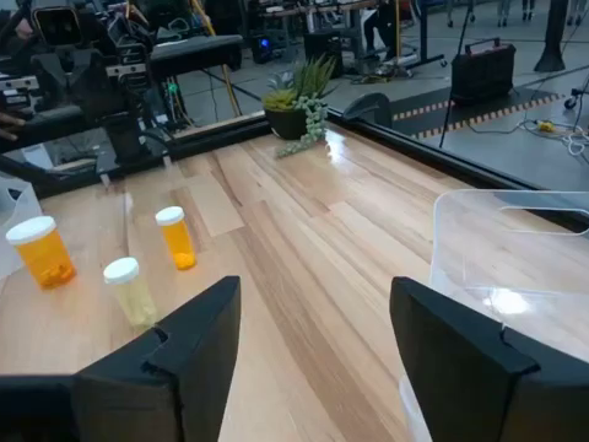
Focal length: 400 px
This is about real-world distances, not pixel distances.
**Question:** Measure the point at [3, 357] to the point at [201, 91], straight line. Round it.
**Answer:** About 333 centimeters.

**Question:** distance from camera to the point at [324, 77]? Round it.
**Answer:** Maybe 67 centimeters.

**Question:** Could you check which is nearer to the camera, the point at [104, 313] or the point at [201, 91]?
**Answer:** I'd say the point at [104, 313].

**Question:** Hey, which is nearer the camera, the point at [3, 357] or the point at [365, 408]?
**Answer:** That's the point at [365, 408].

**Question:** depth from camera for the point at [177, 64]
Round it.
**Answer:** That's 110 centimeters.

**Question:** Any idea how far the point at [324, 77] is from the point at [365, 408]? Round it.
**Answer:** roughly 56 centimeters

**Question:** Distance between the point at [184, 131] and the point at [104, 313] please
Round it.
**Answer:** It's about 50 centimeters.

